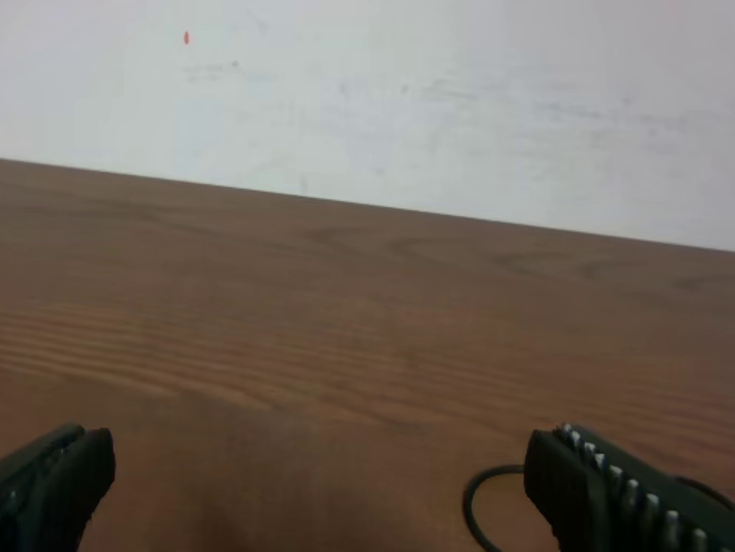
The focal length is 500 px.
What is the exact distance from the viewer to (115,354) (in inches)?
13.20

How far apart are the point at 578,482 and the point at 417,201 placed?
544 mm

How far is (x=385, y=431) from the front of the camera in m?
0.318

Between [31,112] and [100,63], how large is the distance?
11.4cm

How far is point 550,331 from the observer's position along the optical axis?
442 mm

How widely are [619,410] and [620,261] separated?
0.856 ft

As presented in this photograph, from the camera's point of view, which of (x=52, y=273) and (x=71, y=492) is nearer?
(x=71, y=492)

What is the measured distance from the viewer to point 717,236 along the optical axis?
644 millimetres

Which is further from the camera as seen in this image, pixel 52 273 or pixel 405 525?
pixel 52 273

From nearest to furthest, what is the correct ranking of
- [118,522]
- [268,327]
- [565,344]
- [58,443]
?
[58,443], [118,522], [268,327], [565,344]

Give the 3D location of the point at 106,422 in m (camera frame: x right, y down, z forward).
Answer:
(-0.158, 0.089, 0.287)

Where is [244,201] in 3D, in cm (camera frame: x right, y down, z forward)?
(-14.7, -8.8, 58.2)

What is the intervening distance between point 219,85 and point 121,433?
0.409 meters

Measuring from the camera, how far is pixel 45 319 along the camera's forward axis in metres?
0.354

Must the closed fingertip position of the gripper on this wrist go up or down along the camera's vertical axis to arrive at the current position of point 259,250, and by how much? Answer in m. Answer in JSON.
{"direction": "up", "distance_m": 0.059}

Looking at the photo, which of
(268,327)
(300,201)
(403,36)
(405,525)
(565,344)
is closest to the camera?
(405,525)

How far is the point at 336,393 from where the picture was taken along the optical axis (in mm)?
340

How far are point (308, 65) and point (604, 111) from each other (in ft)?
1.077

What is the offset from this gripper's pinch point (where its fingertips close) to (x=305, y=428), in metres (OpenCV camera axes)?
(-0.030, 0.062, 0.215)

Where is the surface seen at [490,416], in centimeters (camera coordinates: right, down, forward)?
(8.3, 9.5, 34.5)

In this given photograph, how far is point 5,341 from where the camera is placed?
329mm

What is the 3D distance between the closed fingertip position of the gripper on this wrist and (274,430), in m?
0.224

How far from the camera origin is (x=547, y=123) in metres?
0.573

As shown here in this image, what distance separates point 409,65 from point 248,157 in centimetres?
21.2

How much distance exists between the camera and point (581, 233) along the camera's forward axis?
635 millimetres

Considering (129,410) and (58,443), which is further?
(129,410)

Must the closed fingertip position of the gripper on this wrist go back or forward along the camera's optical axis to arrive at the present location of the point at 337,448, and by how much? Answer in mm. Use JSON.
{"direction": "forward", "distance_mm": 206}
